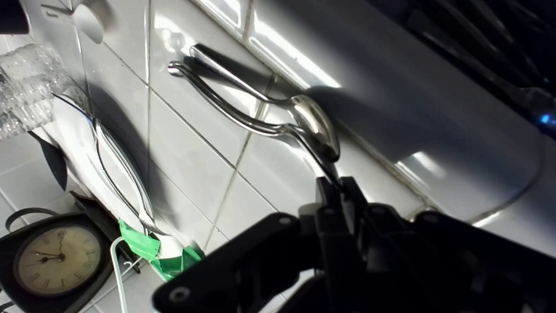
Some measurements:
(1) The surface at (230,255) closer than the surface at (480,158)? Yes or no?
Solution: yes
(2) Am I right that the surface at (412,61) is closer to the camera than the dark-cased clock seen at (58,260), or not? Yes or no?
Solution: yes
(3) 8.6 inches — is the surface at (113,153) closer than that to the camera? Yes or no?
Solution: no
(4) For this image, is the surface at (200,161) less than 7 inches away from the camera? Yes or no?
Solution: no
